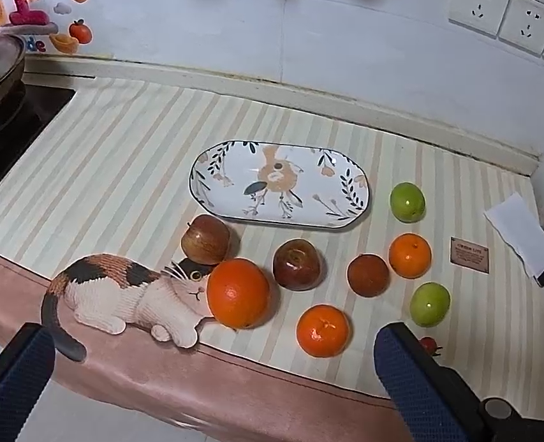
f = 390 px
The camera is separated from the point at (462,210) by 62.5 centimeters.
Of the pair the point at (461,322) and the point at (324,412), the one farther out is the point at (461,322).
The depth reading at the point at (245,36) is 64.9 centimeters.
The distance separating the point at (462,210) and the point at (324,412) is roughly 40.8 centimeters.
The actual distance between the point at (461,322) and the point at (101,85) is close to 82.2 centimeters.
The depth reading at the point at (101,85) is 76.2 centimeters.
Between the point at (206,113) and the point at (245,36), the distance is 16.6 centimeters.
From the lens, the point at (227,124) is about 70.6 centimeters away.
